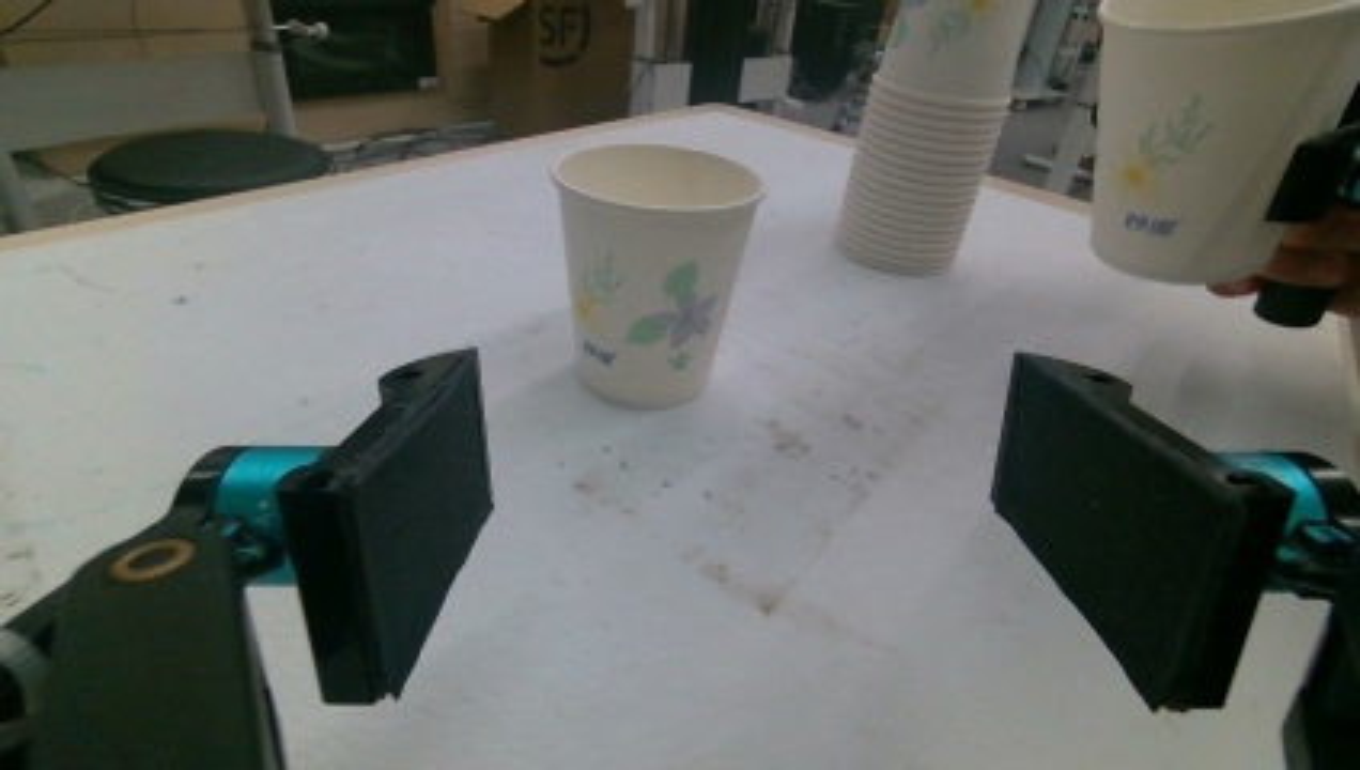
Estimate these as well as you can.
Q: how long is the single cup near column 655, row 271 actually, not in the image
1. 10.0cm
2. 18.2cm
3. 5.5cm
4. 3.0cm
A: 1
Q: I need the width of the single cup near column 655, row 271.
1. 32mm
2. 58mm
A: 2
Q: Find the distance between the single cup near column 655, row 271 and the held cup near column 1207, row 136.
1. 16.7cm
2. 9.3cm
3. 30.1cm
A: 1
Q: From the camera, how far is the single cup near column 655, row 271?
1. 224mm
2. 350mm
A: 1
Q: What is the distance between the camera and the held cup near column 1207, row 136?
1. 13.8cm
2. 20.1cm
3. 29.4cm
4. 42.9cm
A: 2
